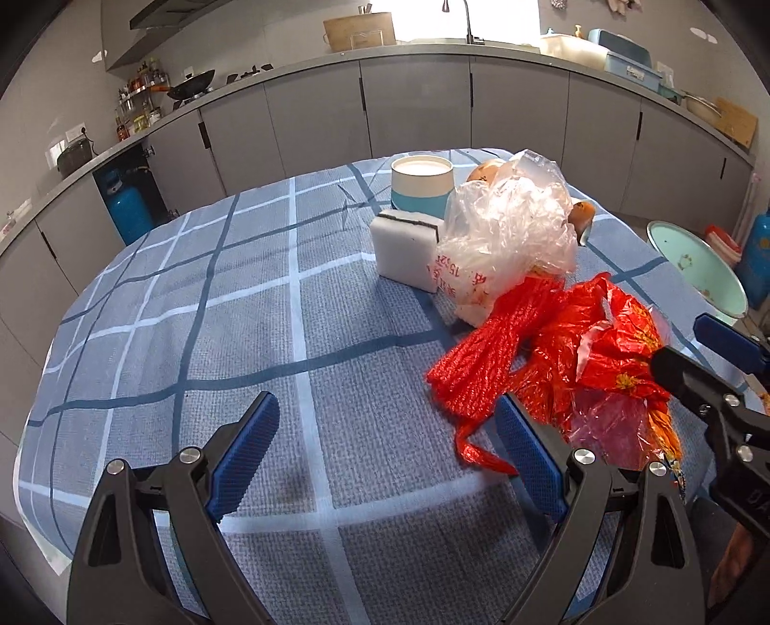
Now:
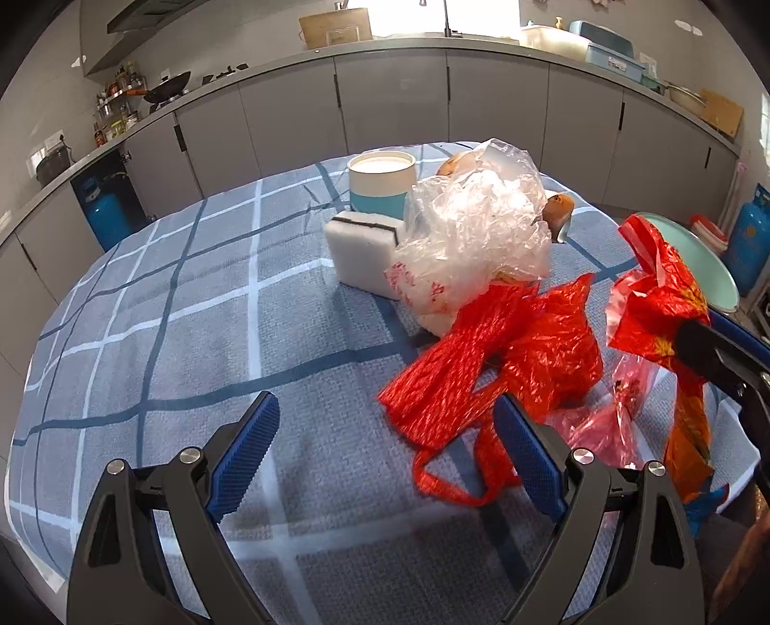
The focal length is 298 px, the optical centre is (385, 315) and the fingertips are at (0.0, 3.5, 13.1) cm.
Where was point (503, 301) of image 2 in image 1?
[535, 292]
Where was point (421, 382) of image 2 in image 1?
[467, 360]
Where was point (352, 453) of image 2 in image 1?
[396, 427]
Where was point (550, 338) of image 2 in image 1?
[574, 326]
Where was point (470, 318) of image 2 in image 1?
[507, 306]
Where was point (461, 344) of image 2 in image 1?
[499, 329]
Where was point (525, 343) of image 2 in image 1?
[552, 330]
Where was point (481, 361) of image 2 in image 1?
[517, 344]
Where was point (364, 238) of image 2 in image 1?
[408, 234]
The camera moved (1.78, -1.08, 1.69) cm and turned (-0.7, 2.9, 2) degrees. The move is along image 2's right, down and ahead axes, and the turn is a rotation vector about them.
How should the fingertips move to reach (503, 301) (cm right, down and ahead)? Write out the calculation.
Match in image 1: (535, 292)
Lens distortion: too large to triangulate
Depth: about 14.0 cm
Right of the camera: about 5.9 cm
Down from the camera: about -0.7 cm
Offset = (right, down, depth) - fingertips = (5.9, -0.7, 14.0) - (0.0, 3.5, 13.1) = (5.9, -4.2, 0.9) cm
Would closing now pinch that exact spot? no
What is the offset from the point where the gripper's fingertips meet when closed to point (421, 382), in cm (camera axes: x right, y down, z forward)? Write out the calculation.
Match in image 1: (467, 360)
Lens distortion: small
Without the rotation = (467, 360) rotated by (0.7, -2.9, -2) degrees = (452, 353)
Parallax in x = 452 - 421 = 31 px
Pixels from centre = 452 - 385 = 67 px
Depth = (focal length * move right - pixels from centre * move ahead) / parallax = (298 * 1.78 - 67 * 1.69) / 31 = (530.44 - 113.23) / 31 = 417.21 / 31 = 13.5 cm
Right of the camera = (x - centre x) * depth / focal length = (421 - 385) * 13.5 / 298 = 1.6 cm
Down from the camera = (y - centre y) * depth / focal length = (382 - 315) * 13.5 / 298 = 3.0 cm
Offset = (right, down, depth) - fingertips = (1.6, 3.0, 13.5) - (0.0, 3.5, 13.1) = (1.6, -0.5, 0.4) cm
Would closing now pinch that exact spot? maybe
